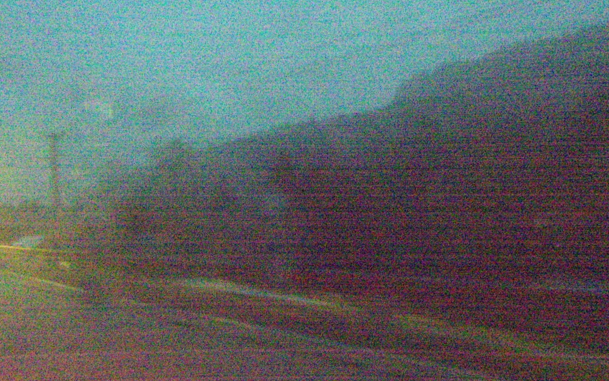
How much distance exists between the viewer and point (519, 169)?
56.6ft

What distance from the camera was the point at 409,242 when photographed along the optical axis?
921 inches

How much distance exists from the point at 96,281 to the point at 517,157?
18.0m

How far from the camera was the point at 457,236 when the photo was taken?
695 inches

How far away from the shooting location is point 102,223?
42513 mm

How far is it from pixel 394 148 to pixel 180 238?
762 inches

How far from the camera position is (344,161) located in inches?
972

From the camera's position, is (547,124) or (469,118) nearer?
(469,118)

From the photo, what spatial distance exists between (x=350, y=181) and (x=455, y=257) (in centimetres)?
793

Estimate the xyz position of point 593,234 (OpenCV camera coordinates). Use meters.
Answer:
(10.18, 1.51, 15.81)

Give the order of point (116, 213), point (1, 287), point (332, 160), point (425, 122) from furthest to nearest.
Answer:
point (116, 213), point (332, 160), point (425, 122), point (1, 287)

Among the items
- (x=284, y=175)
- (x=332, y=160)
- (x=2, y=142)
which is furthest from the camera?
(x=284, y=175)

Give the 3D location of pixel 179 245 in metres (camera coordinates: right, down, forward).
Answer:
(-9.54, 4.12, 34.19)

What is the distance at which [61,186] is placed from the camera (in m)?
24.3

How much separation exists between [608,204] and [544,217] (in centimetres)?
208

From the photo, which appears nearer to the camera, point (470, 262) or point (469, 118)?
point (470, 262)

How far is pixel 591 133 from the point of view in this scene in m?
19.4

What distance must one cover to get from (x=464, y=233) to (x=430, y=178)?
4155 millimetres

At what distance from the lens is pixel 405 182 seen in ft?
70.8

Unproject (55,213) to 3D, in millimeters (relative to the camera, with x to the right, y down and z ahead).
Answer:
(-13237, 1169, 23872)

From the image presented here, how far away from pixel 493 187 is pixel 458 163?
2.62m

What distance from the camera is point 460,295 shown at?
17288mm

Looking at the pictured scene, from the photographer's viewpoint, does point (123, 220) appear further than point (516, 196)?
Yes
